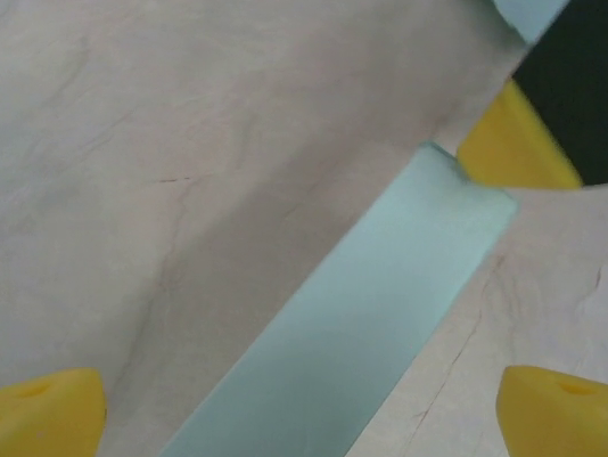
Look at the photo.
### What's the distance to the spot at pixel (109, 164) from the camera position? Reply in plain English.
Somewhere near 27.5 centimetres.

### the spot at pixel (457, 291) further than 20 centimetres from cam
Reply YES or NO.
NO

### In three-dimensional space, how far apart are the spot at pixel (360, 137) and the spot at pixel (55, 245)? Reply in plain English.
I'd say 19.5 centimetres.

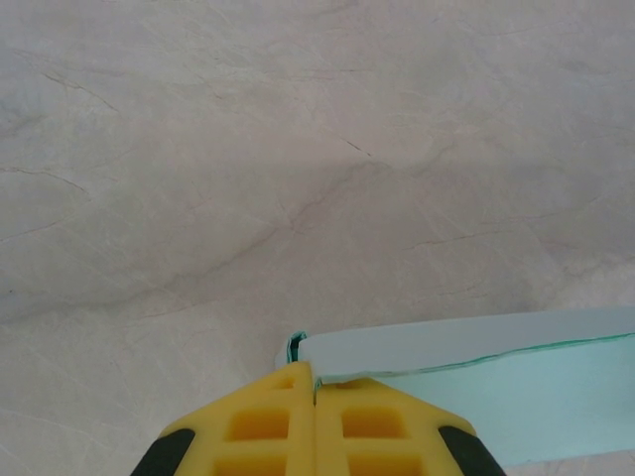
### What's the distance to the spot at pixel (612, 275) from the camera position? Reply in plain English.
Somewhere near 24.5 centimetres.

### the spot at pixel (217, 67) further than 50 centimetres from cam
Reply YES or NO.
NO

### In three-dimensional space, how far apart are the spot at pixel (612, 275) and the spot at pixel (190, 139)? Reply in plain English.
I'd say 27.7 centimetres.

